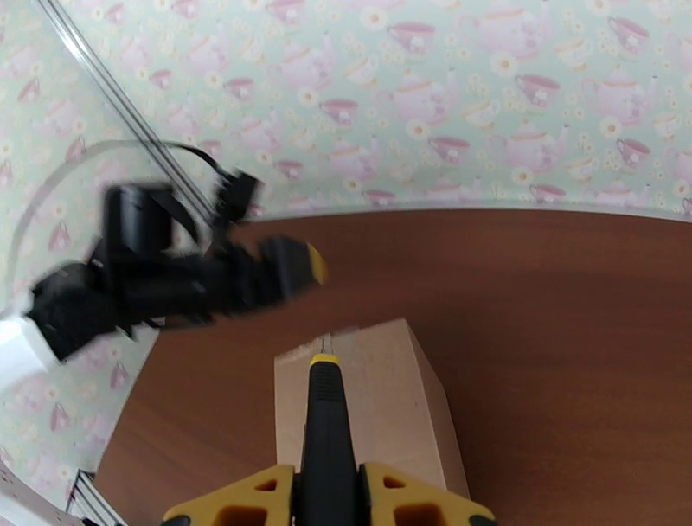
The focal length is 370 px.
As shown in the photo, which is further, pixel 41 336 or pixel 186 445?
pixel 186 445

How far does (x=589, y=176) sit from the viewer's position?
0.452 metres

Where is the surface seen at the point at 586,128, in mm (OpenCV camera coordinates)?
(376, -239, 390)

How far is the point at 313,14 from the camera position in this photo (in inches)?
16.16

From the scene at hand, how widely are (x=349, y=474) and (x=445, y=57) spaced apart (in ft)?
1.698

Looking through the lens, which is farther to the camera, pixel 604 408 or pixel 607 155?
pixel 607 155

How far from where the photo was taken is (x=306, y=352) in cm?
32.8

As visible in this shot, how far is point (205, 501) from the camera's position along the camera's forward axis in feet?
0.211

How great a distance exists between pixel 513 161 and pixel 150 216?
52.0cm

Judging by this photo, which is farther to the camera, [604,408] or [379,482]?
[604,408]

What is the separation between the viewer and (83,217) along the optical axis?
2.052 feet

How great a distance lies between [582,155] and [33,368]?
72.6cm

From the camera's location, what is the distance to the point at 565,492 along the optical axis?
10.84 inches

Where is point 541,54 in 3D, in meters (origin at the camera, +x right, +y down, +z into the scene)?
(0.278, -0.314, 0.338)

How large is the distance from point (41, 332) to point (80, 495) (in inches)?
24.93

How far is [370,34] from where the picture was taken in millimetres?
416

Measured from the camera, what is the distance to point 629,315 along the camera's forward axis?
34.7 centimetres

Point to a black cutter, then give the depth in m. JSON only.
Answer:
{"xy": [326, 420], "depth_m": 0.097}
